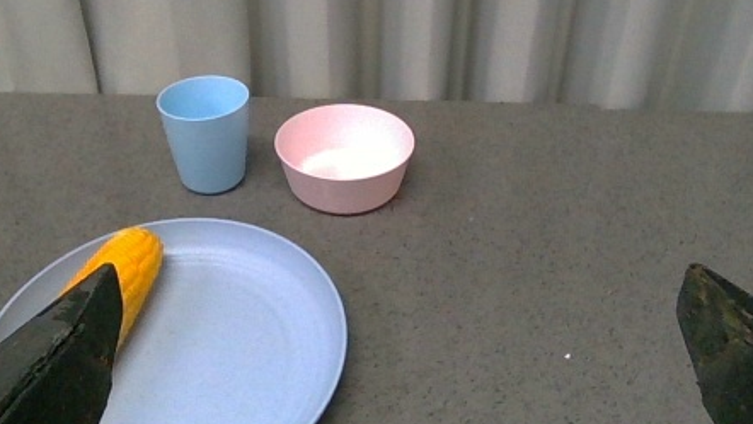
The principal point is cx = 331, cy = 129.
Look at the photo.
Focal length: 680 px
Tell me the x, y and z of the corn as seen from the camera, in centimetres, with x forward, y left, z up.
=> (46.7, 13.5, -8.3)
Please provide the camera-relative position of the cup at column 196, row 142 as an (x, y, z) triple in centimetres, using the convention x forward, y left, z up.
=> (55.5, 11.0, -1.1)
